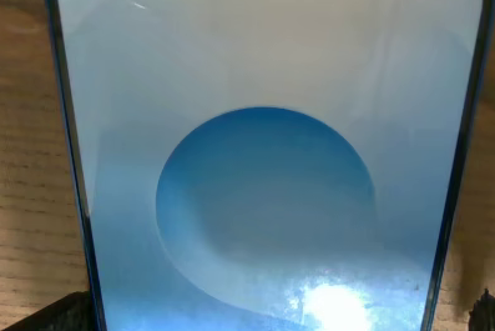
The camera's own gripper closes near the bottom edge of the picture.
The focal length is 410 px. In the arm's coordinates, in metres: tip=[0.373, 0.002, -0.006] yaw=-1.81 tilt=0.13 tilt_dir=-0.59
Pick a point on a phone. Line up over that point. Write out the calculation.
Phone: pixel (268, 68)
Going straight down, the gripper lands at: (283, 317)
Gap right in the picture ≈ -0.003 m
Gap up in the picture ≈ 0.057 m
Picture right, in the arm's axes = (cos(yaw), sin(yaw)) = (cos(-1.81), sin(-1.81)) = (-0.237, -0.972)
Picture up, in the arm's axes = (-sin(yaw), cos(yaw)) = (0.972, -0.237)
Move = gap right · picture right + gap up · picture up = -0.003 · (-0.237, -0.972) + 0.057 · (0.972, -0.237) = (0.056, -0.011) m
Target = tip + move = (0.373, 0.002) + (0.056, -0.011) = (0.429, -0.009) m
Distance to move = √(0.056² + (-0.011)²) = 0.057 m
Already lined up (within 0.02 m)? 0.057 ≥ 0.02, so no
